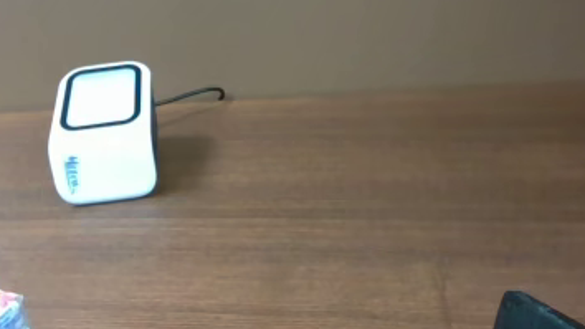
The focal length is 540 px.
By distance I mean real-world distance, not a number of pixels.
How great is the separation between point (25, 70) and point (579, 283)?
60.0 cm

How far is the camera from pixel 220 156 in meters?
0.516

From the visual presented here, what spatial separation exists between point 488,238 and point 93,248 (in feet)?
0.952

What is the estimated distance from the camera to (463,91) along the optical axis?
0.608 m

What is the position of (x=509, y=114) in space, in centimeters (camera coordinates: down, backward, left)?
(-5.1, -55.4, -21.4)

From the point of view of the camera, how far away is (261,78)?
2.040ft

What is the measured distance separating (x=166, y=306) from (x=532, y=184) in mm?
299

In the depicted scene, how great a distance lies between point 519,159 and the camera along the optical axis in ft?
1.578

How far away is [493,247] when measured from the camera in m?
0.388

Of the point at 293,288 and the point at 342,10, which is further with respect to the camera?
the point at 342,10

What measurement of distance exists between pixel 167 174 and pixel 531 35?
40.9cm

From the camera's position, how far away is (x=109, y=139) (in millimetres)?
437

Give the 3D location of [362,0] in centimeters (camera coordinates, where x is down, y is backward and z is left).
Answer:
(-17.5, -57.0, -7.4)

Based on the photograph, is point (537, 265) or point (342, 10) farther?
point (342, 10)

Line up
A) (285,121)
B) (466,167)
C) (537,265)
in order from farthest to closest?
(285,121), (466,167), (537,265)

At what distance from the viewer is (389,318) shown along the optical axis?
338mm

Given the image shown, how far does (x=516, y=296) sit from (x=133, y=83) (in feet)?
1.431

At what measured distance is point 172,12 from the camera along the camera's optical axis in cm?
58.0

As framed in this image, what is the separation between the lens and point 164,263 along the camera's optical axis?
1.275 ft

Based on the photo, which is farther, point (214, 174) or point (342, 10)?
point (342, 10)

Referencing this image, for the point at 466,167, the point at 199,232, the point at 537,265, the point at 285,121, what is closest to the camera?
the point at 537,265

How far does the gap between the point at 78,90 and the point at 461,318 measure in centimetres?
36.7

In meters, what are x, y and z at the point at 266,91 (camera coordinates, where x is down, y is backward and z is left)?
(-0.087, -0.631, 0.032)
